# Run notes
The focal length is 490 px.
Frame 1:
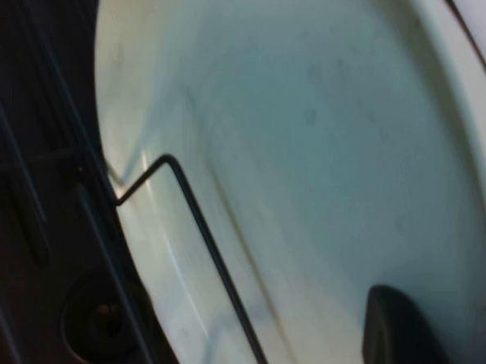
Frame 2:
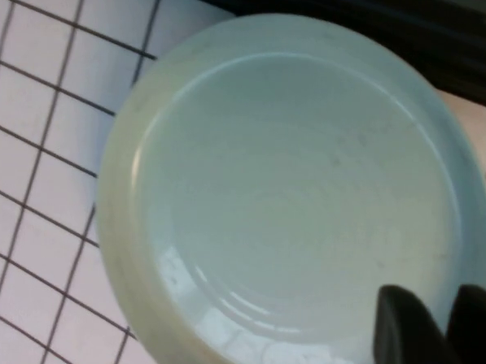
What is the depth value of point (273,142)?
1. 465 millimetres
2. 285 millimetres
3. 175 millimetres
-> 2
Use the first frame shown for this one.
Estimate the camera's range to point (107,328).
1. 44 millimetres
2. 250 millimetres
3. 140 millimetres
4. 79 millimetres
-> 2
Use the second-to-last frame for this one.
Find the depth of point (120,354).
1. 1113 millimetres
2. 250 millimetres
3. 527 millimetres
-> 2
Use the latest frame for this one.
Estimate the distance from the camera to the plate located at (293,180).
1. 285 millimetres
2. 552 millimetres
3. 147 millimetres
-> 1
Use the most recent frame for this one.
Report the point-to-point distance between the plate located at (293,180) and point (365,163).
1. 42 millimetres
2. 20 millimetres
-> 1
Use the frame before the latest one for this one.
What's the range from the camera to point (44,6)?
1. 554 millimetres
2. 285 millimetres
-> 2
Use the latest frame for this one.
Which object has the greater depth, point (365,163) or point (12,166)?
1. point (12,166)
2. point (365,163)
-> 1
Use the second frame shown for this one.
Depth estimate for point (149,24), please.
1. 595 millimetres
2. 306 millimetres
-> 2
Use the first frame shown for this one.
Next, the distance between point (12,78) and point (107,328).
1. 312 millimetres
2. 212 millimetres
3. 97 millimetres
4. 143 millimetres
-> 4
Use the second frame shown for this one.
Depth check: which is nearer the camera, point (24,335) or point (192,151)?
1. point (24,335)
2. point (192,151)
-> 2
